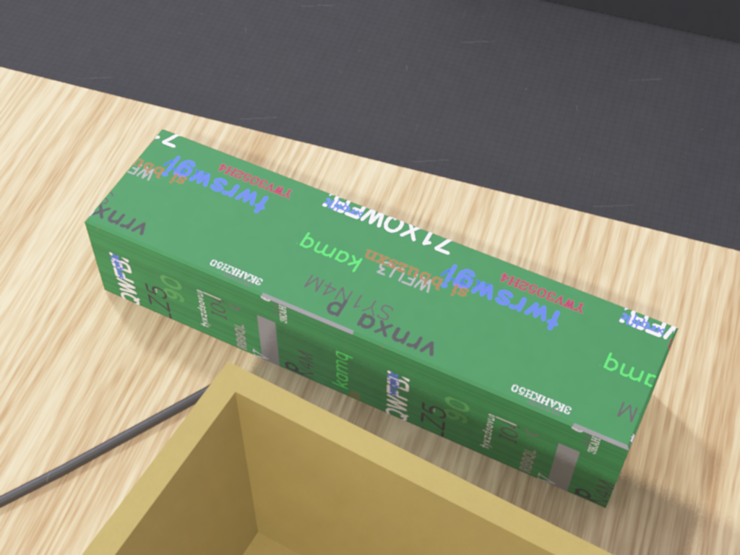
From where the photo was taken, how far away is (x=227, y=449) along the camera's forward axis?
28.5 cm

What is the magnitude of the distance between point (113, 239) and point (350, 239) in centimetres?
7.4

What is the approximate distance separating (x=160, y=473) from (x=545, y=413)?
0.11 metres

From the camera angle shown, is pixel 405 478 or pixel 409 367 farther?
pixel 409 367

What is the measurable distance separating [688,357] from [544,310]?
65mm

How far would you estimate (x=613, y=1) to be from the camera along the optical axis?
5.393 feet

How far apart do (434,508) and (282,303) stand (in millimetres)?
100

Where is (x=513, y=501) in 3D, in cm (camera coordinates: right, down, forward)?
(4.3, 6.7, 34.6)

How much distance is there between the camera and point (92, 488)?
1.138 ft

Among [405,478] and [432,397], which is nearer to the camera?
[405,478]

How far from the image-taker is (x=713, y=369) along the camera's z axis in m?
0.37

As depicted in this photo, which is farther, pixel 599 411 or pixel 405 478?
pixel 599 411

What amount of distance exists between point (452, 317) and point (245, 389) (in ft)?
0.28

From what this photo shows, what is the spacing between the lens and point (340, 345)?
345 millimetres

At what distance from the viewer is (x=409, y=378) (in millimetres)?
340

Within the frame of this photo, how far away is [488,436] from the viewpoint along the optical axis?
344 millimetres

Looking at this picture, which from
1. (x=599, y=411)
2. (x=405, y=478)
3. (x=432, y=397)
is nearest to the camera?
(x=405, y=478)

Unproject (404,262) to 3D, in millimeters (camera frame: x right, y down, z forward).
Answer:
(10, -5, 352)

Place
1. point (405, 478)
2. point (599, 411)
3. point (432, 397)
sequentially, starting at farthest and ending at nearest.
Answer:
point (432, 397) > point (599, 411) > point (405, 478)

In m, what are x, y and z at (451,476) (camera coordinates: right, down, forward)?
(0.018, 0.045, 0.260)

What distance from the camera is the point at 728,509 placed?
1.131 feet

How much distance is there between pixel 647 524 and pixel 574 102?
1272 mm

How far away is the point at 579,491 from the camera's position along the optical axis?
343mm
